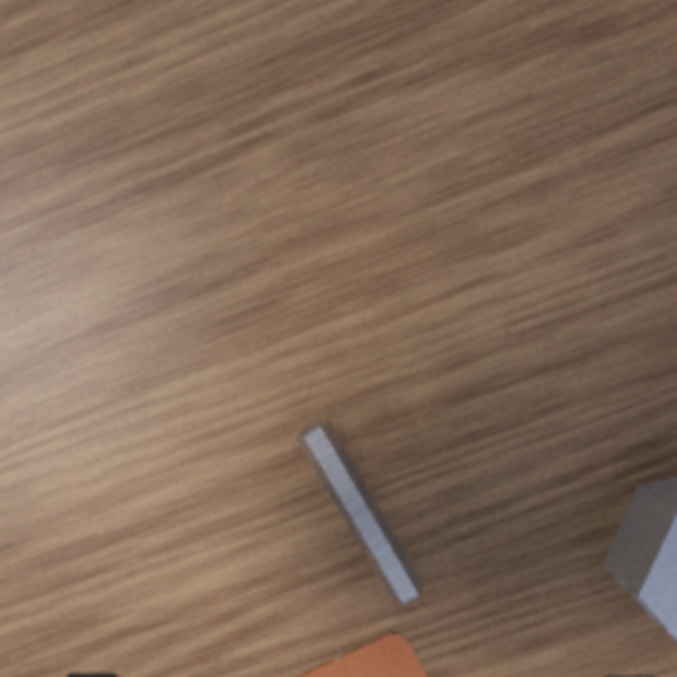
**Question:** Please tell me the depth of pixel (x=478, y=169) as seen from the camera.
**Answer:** 14.8 cm

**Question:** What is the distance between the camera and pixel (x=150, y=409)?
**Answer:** 14.7 cm

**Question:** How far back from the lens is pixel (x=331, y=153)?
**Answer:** 14.6 cm

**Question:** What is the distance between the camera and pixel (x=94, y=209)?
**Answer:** 14.4 cm

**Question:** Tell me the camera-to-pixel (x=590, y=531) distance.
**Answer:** 15.7 cm

